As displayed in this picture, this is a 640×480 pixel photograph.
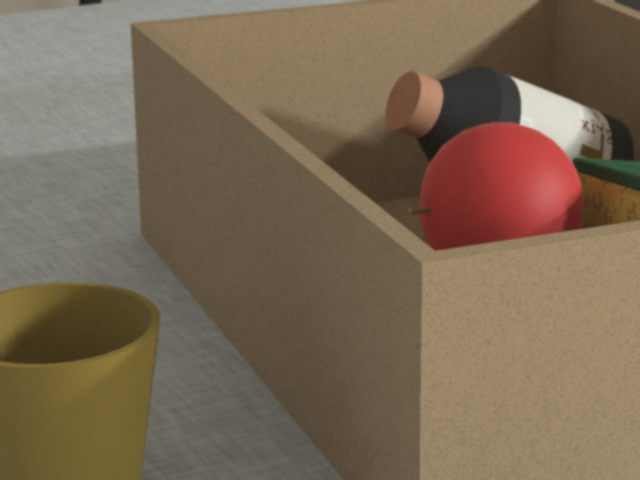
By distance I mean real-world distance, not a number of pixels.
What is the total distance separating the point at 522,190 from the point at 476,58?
0.978ft

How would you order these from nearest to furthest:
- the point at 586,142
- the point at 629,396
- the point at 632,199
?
the point at 629,396 < the point at 632,199 < the point at 586,142

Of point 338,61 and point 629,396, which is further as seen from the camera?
point 338,61

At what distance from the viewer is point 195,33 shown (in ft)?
3.01

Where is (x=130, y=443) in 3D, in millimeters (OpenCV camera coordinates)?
(-71, 76, 639)

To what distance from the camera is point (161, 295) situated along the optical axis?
87.0 cm

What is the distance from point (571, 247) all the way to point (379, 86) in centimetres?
38.3

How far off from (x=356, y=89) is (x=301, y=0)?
0.56m

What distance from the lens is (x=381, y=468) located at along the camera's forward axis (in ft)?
2.11

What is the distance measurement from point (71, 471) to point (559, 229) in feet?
0.73

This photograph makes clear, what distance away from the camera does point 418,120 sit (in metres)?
0.82

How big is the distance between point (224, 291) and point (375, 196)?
200mm

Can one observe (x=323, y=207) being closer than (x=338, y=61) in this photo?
Yes

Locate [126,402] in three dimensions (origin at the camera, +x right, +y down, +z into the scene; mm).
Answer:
(-71, 60, 627)

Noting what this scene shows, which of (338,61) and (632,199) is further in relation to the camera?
(338,61)

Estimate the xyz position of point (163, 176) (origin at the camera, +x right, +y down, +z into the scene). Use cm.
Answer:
(-8.1, -3.3, 89.0)

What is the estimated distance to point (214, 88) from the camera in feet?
2.59

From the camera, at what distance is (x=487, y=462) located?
616mm

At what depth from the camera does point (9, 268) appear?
907 mm

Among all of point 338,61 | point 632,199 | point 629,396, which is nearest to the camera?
point 629,396

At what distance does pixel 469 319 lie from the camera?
23.36 inches

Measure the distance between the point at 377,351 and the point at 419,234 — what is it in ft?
1.03

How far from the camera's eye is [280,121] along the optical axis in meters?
0.95
